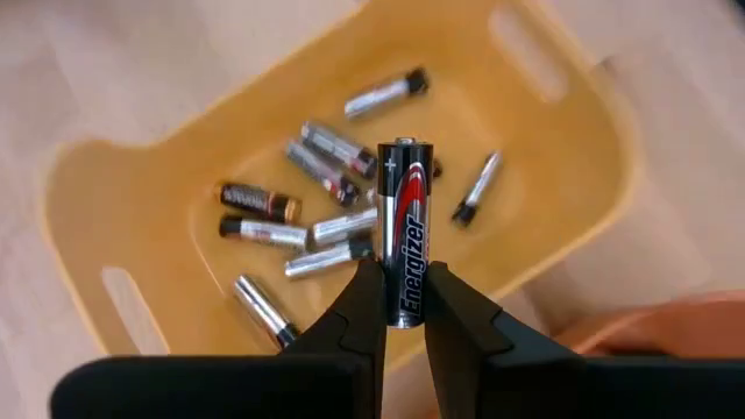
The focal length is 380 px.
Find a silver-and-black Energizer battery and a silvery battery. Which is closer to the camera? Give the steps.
Silver-and-black Energizer battery: pixel (404, 156), depth ≈ 9.4 cm
Silvery battery: pixel (270, 233), depth ≈ 20.1 cm
Comparison: 9.4 < 20.1
Closer to the camera: silver-and-black Energizer battery
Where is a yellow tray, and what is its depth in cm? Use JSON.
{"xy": [133, 210], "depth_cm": 18.0}
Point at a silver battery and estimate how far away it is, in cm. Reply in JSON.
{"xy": [334, 231], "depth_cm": 19.8}
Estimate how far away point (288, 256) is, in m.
0.213
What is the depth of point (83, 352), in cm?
21.9
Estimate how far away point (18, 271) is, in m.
0.229
